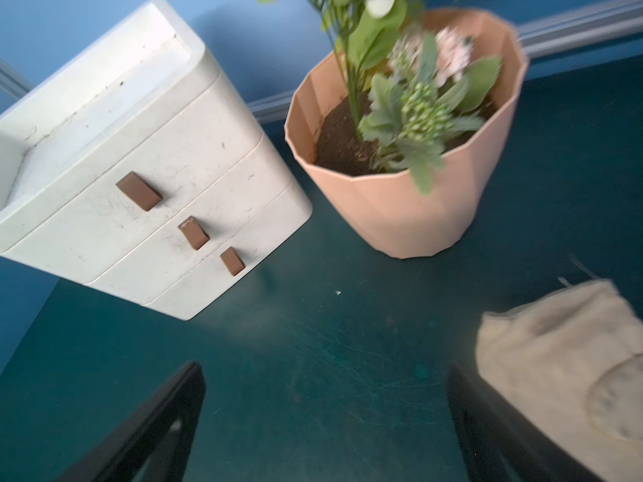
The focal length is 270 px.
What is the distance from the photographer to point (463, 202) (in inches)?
9.53

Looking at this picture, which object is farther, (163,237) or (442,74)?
(163,237)

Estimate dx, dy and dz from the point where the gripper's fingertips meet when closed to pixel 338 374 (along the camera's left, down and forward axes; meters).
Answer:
(-0.016, 0.093, 0.217)

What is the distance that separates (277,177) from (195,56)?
0.14m

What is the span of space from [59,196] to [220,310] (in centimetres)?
23.4

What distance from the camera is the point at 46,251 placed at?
0.27m

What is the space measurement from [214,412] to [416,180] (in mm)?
351

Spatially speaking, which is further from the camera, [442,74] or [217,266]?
[217,266]

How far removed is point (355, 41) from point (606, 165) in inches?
12.48

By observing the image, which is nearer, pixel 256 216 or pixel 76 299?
pixel 256 216

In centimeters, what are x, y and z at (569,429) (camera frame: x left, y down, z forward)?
(-19.9, 14.1, 22.5)

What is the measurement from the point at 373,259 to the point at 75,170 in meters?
0.33

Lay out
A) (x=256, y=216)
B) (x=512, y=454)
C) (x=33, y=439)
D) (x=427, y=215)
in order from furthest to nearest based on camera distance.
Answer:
1. (x=33, y=439)
2. (x=256, y=216)
3. (x=427, y=215)
4. (x=512, y=454)

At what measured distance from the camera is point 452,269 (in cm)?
31.8

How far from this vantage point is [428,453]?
0.834 ft

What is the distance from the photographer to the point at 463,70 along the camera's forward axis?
207 mm

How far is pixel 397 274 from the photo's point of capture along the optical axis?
339 mm

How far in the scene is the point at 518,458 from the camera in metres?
0.07

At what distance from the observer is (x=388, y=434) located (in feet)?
0.89

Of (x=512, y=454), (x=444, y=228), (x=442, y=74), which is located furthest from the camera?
(x=444, y=228)

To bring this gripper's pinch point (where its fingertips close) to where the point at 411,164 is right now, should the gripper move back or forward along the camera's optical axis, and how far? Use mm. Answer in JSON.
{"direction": "forward", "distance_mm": 91}

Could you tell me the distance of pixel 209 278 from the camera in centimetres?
39.3

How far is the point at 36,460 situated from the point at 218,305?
352 millimetres

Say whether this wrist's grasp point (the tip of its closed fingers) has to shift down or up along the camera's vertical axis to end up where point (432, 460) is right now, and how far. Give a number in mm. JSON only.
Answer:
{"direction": "down", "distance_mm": 136}

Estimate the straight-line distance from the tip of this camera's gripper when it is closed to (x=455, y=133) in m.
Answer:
0.17

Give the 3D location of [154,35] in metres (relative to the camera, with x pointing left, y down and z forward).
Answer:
(0.219, -0.251, 0.340)

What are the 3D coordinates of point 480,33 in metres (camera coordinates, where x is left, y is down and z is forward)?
(-0.136, -0.166, 0.225)
